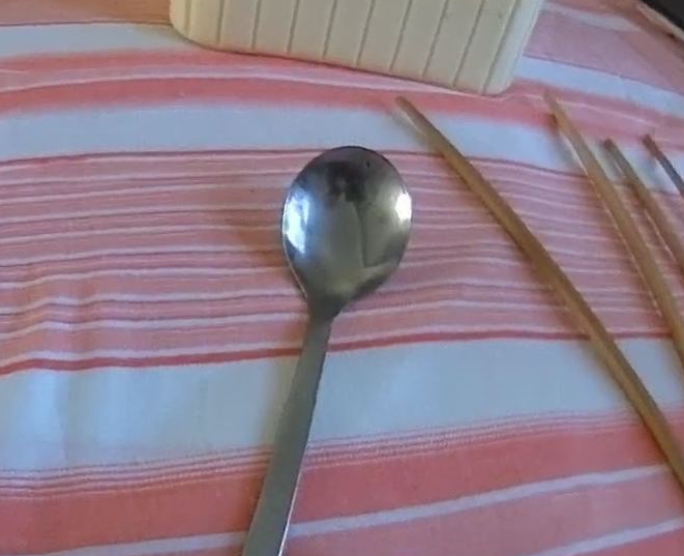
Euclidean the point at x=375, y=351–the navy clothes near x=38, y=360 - not found
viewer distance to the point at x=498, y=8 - 25.0 cm
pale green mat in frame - no
